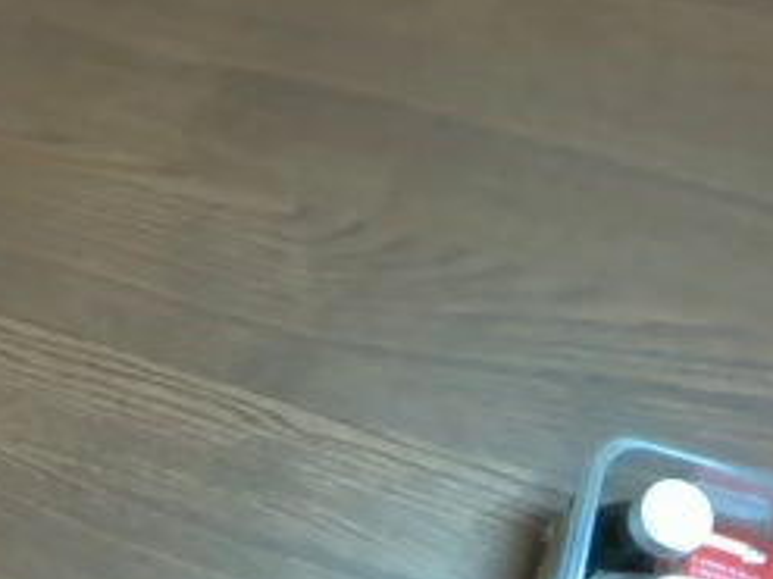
Prompt: need width of the white cap located at column 674, row 511
a: 7cm
b: 15cm
c: 3cm
Response: c

Prompt: How far is the white cap located at column 674, row 511 from me, looking through this camera?
a: 22cm
b: 12cm
c: 42cm
d: 80cm
Response: c

